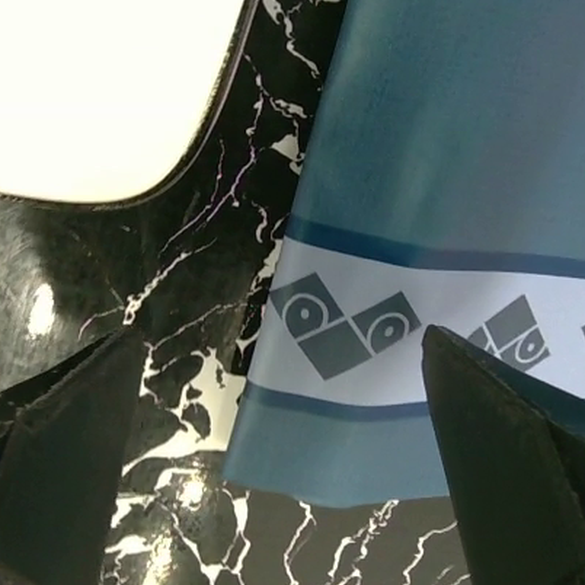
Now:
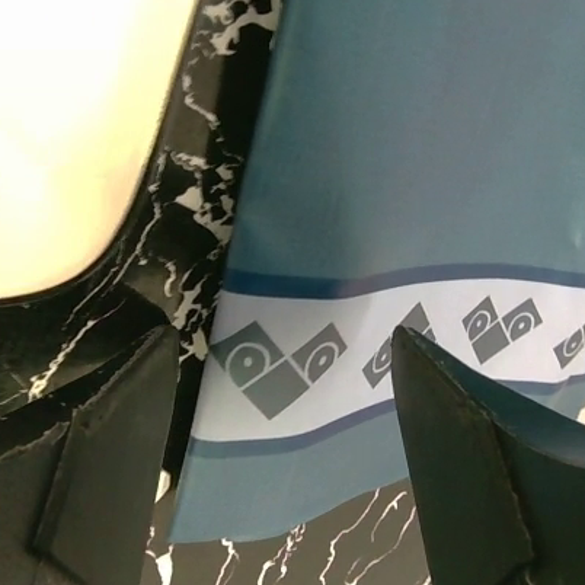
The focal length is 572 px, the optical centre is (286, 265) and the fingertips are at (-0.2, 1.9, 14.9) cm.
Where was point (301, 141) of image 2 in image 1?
[375, 90]
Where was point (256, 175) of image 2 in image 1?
[325, 122]
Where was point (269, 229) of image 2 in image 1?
[335, 179]
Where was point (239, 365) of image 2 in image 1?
[295, 315]
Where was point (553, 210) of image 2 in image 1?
out of view
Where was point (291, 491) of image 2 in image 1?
[348, 463]
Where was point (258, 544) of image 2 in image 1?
[336, 515]
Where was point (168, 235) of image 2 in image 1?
[262, 180]
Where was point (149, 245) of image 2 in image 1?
[242, 187]
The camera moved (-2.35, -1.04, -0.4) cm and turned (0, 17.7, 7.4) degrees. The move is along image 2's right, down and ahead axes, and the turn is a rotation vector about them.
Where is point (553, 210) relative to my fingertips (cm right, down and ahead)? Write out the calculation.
Same point in image 1: out of view, so can't triangulate
Depth ≈ 20.5 cm
Right of the camera = (x − centre x) × depth / focal length = (553 − 286) × 20.5 / 572 = 9.6 cm
Down from the camera = (y − centre y) × depth / focal length = (210 − 265) × 20.5 / 572 = -2.0 cm
From the fingertips = (right, down, depth) − fingertips = (9.6, -2.0, 20.5) − (-0.2, 1.9, 14.9) = (9.8, -3.9, 5.6) cm
Would the fingertips close on that exact spot? no
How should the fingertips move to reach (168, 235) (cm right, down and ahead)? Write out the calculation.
Same point in image 1: (262, 180)
Lens distortion: small
Without the rotation = (262, 180) rotated by (0, -17.7, -7.4) degrees = (65, 190)
Parallax in x = 65 − 168 = -103 px
Pixels from centre = 65 − 286 = -221 px
Depth = (focal length × move right − pixels from centre × move ahead) / parallax = (572 × (-2.35) − (-221) × (-0.4)) / (-103) = (-1344.2 − 88.4) / (-103) = -1432.6 / (-103) = 13.9 cm
Right of the camera = (x − centre x) × depth / focal length = (168 − 286) × 13.9 / 572 = -2.9 cm
Down from the camera = (y − centre y) × depth / focal length = (235 − 265) × 13.9 / 572 = -0.7 cm
From the fingertips = (right, down, depth) − fingertips = (-2.9, -0.7, 13.9) − (-0.2, 1.9, 14.9) = (-2.7, -2.6, -1.0) cm
Would the fingertips close on that exact spot? no
